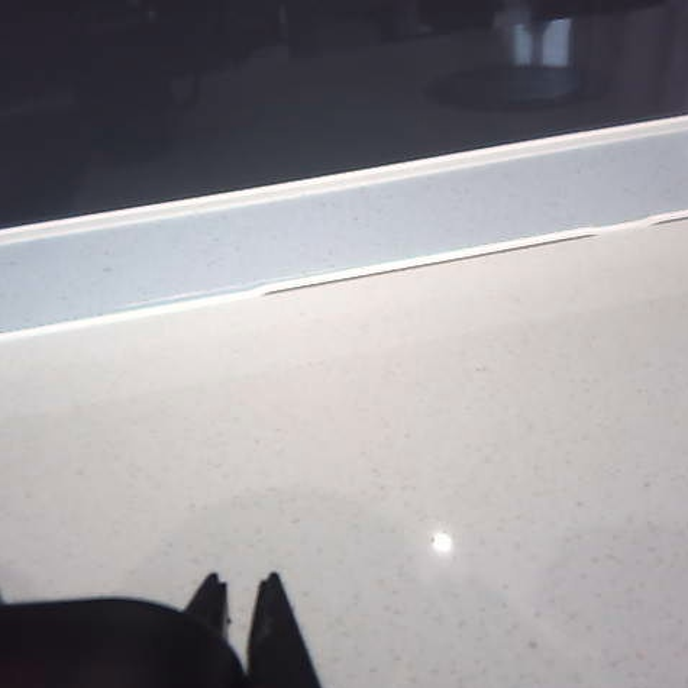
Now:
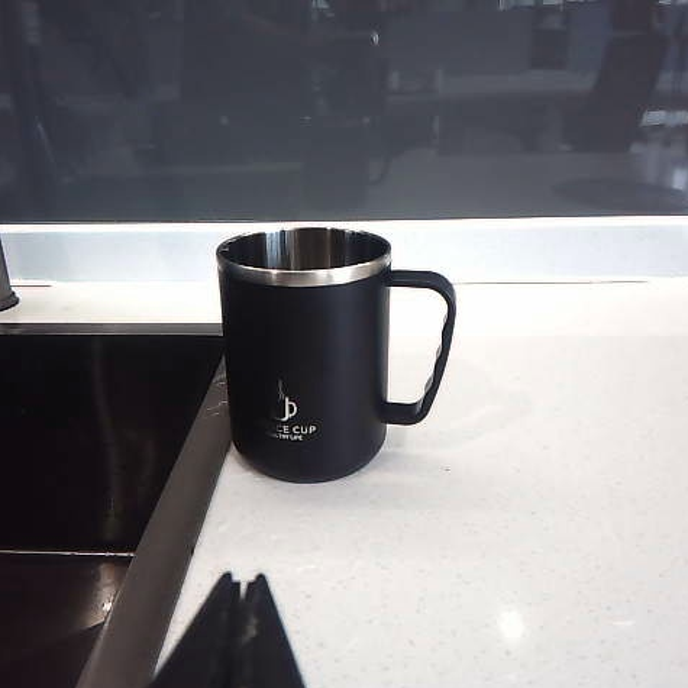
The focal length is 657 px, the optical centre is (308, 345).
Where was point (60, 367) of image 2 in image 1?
out of view
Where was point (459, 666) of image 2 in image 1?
out of view
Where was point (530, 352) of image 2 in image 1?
[448, 449]
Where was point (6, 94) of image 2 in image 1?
out of view
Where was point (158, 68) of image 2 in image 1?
out of view
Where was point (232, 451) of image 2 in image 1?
out of view
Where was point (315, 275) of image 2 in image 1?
out of view
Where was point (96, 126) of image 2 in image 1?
out of view
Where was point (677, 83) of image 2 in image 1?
out of view
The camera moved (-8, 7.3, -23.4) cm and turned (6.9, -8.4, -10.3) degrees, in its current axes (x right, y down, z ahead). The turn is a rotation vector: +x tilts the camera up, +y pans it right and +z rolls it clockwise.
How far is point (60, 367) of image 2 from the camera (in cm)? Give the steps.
Same point in image 1: out of view, so can't triangulate
Depth by eye: about 50.5 cm
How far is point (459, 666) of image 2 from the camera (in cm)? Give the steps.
Same point in image 1: out of view, so can't triangulate
Depth by eye: about 22.5 cm
